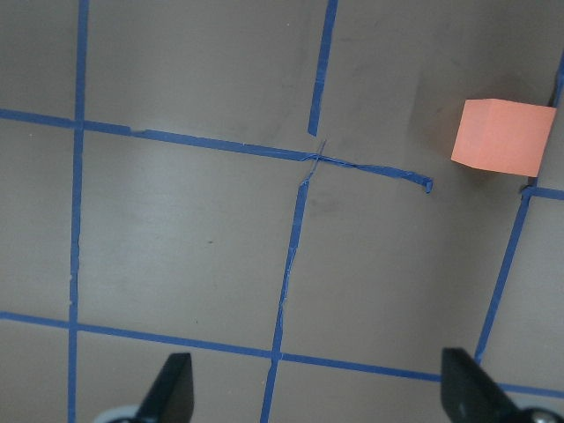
Prompt: checking depth order, the spot at column 550, row 150 or the orange block at pixel column 501, row 136 nearer the camera? Reply in plain English.
Response: The orange block at pixel column 501, row 136, it seems.

Prompt: Measured from the camera, is the spot at column 92, row 255 farther than the spot at column 189, row 16?
Response: yes

Prompt: How far into the scene is the spot at column 317, row 198, counting from the camera (cm)? Reply in plain English.
Response: It's about 44.2 cm away.

Prompt: From where this photo was taken, how far away is the spot at column 548, row 174 (cm)? Reply in plain English.
Response: It's roughly 43.0 cm from the lens.

Prompt: What's the depth to the spot at column 361, row 317 (cm)? Reply in plain English.
Response: Close to 47.5 cm.

Prompt: How far away does the spot at column 359, row 371 sit from the point where this was shot (cm)? Reply in plain English.
Response: About 49.2 cm.

